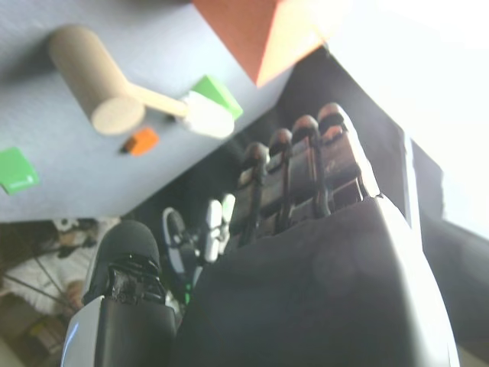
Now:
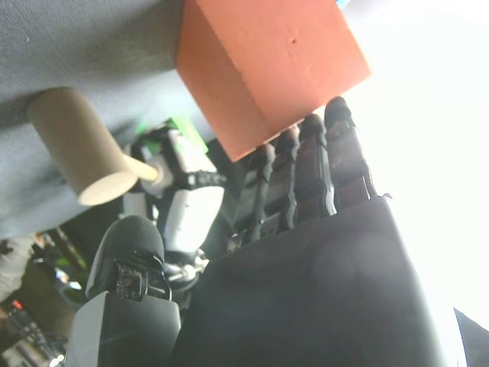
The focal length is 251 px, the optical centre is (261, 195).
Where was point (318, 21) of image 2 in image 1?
out of view
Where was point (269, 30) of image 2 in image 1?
out of view
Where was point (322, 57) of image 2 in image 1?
out of view
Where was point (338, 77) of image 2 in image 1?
out of view
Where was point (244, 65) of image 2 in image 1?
out of view
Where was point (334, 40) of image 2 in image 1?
out of view
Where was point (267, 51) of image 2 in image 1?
out of view
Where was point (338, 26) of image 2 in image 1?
out of view
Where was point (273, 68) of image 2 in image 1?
out of view
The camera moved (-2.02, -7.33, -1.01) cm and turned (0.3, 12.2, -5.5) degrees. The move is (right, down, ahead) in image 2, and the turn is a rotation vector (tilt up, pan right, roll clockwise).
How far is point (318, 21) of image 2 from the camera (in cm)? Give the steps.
Same point in image 1: out of view, so can't triangulate
Depth ≈ 17.4 cm
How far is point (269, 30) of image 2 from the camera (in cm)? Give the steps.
Same point in image 1: out of view, so can't triangulate
Depth ≈ 16.0 cm
